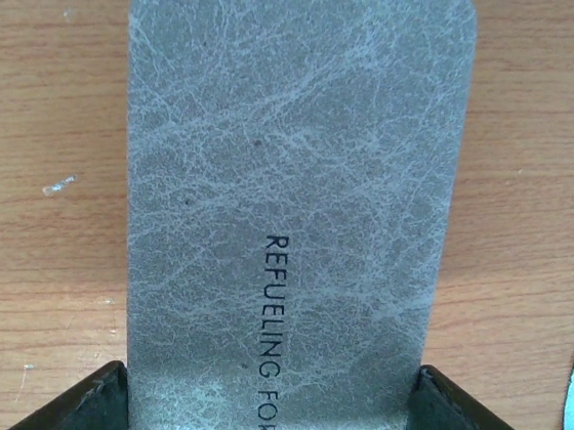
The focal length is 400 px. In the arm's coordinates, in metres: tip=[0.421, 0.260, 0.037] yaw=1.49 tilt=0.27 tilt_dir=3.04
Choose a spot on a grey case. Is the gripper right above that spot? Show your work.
Grey case: pixel (295, 125)
Going straight down, the gripper lands at: (270, 380)
Offset right in the picture ~ 0.005 m
Offset up in the picture ~ 0.058 m
Picture right, in the arm's axes = (cos(yaw), sin(yaw)) = (cos(1.49), sin(1.49)) = (0.081, 0.997)
Picture up, in the arm's axes = (-sin(yaw), cos(yaw)) = (-0.997, 0.081)
Move = offset right * picture right + offset up * picture up = 0.005 * (0.081, 0.997) + 0.058 * (-0.997, 0.081) = (-0.057, 0.010) m
New position = tip + move = (0.421, 0.260) + (-0.057, 0.010) = (0.364, 0.270) m
Distance to move = sqrt((-0.057)**2 + 0.010**2) = 0.058 m
Lined up (within 0.02 m)? 0.058 >= 0.02, so no
